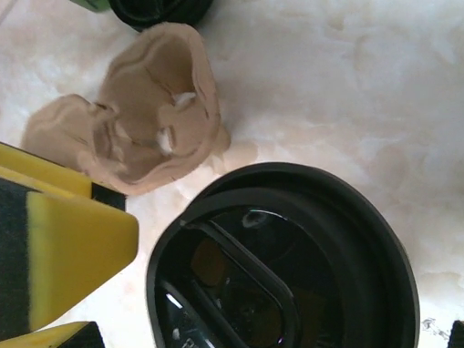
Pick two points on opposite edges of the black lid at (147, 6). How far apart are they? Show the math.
Actual size ≈ 7.6 cm
Opposite edges: (110, 6), (210, 6)
Size in the image = 210 − 110 = 100 px
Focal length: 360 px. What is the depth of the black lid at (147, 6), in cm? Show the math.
Depth = focal length × actual size / size in the image = 360 × 7.6 / 100 = 27.4 cm
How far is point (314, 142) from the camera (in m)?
0.226
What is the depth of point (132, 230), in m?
0.114
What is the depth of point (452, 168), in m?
0.189
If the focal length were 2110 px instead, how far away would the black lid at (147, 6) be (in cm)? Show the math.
Depth = focal length × actual size / size in the image = 2110 × 7.6 / 100 = 160.4 cm
